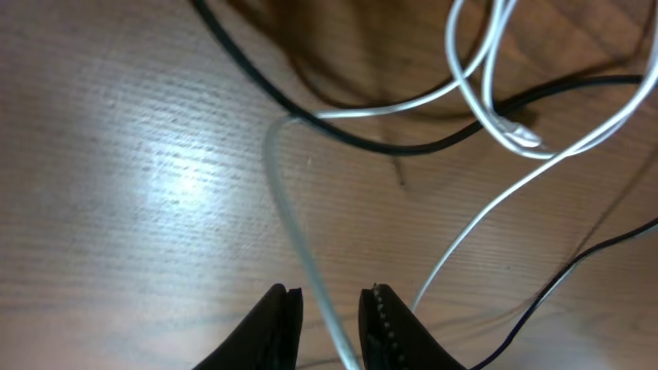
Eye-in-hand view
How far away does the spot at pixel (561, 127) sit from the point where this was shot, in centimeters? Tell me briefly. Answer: Looks like 17.9 cm.
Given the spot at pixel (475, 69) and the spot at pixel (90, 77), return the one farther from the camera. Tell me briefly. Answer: The spot at pixel (475, 69), I'd say.
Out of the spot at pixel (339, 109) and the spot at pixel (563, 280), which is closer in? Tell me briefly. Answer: Pretty sure it's the spot at pixel (339, 109).
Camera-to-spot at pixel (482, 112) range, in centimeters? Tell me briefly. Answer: Around 15.7 cm.
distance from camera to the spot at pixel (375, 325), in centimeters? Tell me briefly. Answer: 8.0 cm or so.
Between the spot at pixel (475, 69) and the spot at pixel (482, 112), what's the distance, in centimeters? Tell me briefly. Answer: Estimated: 2.1 cm.
